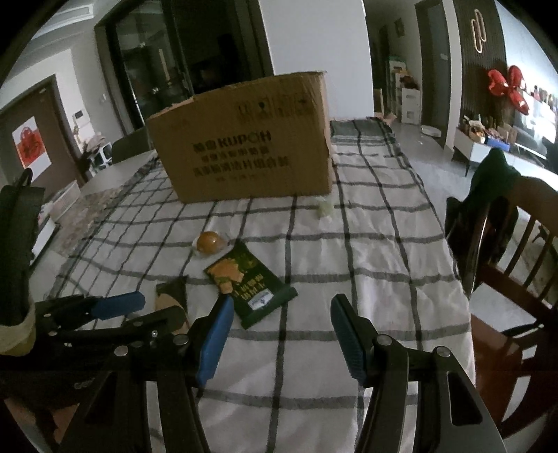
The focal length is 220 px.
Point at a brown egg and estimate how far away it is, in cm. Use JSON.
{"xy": [210, 243], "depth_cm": 23.2}
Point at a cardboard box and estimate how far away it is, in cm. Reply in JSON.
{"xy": [256, 137], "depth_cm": 22.3}
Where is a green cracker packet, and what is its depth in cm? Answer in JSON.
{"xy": [256, 291], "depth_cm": 17.5}
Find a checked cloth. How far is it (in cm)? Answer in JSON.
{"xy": [281, 390], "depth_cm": 12.5}
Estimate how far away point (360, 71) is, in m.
0.931
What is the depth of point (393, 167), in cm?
30.0
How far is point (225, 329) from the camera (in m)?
0.100
